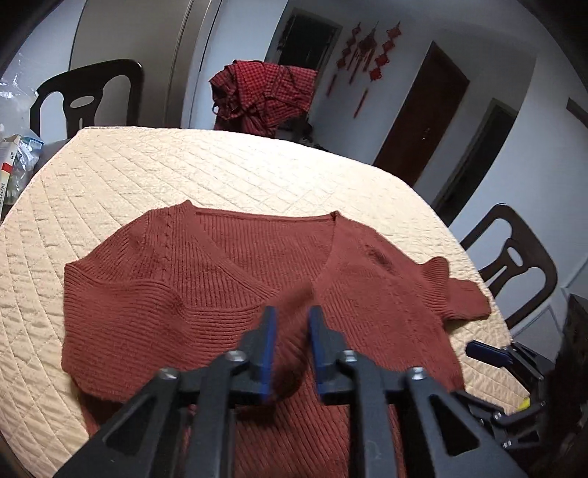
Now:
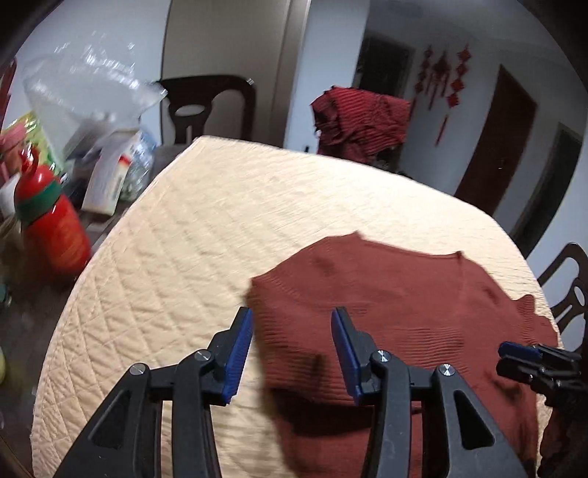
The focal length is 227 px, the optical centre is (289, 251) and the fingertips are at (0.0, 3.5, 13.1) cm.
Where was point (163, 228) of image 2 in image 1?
[26, 227]
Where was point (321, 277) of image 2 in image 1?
[133, 255]
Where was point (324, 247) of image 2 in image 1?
[143, 222]
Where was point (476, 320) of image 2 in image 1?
[351, 291]
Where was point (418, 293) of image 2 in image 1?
[263, 264]
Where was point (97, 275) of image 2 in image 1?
out of view
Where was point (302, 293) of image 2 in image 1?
[108, 275]
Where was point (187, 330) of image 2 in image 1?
[28, 320]
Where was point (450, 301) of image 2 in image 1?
[312, 270]
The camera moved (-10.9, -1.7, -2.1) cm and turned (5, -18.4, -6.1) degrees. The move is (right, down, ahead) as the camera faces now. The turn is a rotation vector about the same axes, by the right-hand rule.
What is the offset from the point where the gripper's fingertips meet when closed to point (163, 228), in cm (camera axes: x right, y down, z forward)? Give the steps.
In image 1: (26, 227)
Lens distortion: too large to triangulate
Estimated depth ≈ 24.5 cm
Right of the camera ≈ -15.4 cm
Down from the camera ≈ -2.9 cm
From the fingertips = (right, down, depth) − fingertips = (-15.4, -2.9, 24.5) − (0.0, 3.5, 13.1) = (-15.4, -6.4, 11.4) cm
Is that point where the fingertips would close? no
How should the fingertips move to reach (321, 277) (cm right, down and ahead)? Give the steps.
In image 1: (133, 255)
Lens distortion: too large to triangulate
Estimated depth ≈ 21.3 cm
Right of the camera = (x − centre x) × depth / focal length = (321 − 289) × 21.3 / 227 = 3.0 cm
Down from the camera = (y − centre y) × depth / focal length = (277 − 251) × 21.3 / 227 = 2.4 cm
From the fingertips = (right, down, depth) − fingertips = (3.0, 2.4, 21.3) − (0.0, 3.5, 13.1) = (3.0, -1.1, 8.2) cm
Is that point where the fingertips would close? no
